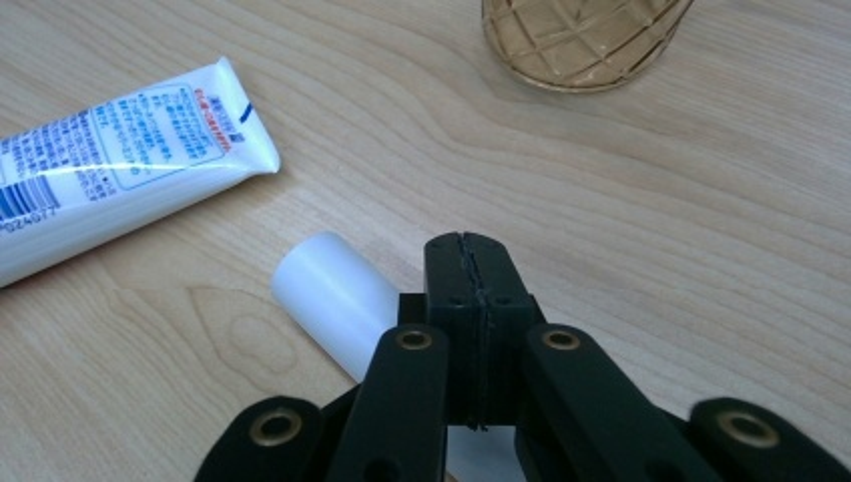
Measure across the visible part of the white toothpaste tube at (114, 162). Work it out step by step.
Actual size ≈ 4.3 cm
Edge pixels: (92, 109), (141, 225)
Size in the image = √((141 − 92)² + (225 − 109)²) = 126 px
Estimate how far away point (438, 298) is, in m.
0.079
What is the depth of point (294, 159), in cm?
15.8
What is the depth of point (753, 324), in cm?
12.0
